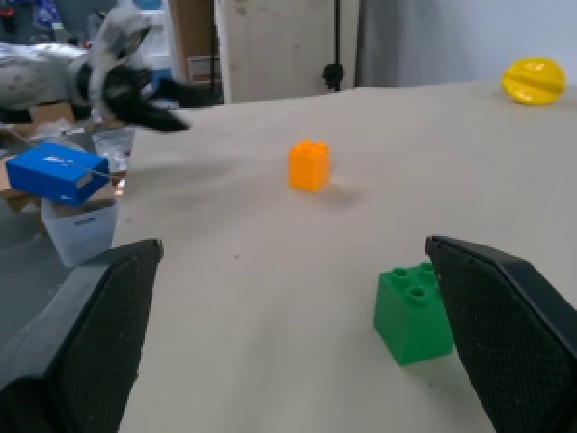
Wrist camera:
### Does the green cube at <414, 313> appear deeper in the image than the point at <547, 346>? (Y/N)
Y

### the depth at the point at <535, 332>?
6.4 centimeters

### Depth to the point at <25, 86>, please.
37.8 centimeters

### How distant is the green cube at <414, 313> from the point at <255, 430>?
8.9 centimeters

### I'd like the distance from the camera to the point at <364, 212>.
33.9 centimeters

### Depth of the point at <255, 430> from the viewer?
16.9 centimeters

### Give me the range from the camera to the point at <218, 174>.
41.3 centimeters

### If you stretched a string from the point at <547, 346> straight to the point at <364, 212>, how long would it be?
27.9 centimeters

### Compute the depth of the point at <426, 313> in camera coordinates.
17.9 centimeters

